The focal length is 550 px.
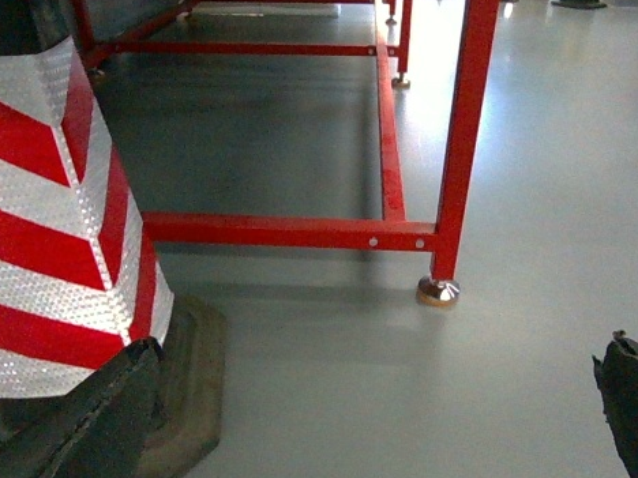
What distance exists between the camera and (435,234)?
947mm

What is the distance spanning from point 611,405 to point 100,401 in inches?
3.35

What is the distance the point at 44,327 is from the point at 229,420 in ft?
0.935

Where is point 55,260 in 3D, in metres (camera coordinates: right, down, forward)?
(-0.301, 0.025, 0.625)

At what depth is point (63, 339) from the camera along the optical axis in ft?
2.197

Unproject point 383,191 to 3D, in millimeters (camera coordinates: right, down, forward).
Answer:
(132, -97, 1107)

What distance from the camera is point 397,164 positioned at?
1.206 m

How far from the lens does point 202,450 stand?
2.397 feet

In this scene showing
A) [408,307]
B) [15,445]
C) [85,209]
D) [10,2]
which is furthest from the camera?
[408,307]

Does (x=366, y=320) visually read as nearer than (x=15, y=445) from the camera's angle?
No

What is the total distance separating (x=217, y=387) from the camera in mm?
813

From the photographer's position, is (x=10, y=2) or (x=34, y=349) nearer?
(x=10, y=2)

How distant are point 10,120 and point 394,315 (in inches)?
26.70

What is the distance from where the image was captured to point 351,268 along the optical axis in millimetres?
1112

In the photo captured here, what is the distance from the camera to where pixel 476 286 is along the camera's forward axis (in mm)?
1058

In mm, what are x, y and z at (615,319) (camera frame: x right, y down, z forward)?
(536, 146, 976)

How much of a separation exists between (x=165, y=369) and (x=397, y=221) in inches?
18.37

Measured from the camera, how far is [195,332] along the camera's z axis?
0.900m

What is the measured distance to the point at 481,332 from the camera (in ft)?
3.108

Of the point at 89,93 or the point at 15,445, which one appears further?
the point at 89,93

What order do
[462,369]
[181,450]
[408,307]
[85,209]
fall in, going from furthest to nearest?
[408,307] → [462,369] → [181,450] → [85,209]

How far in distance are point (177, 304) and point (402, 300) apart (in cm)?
40.9

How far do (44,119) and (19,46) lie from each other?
72 mm
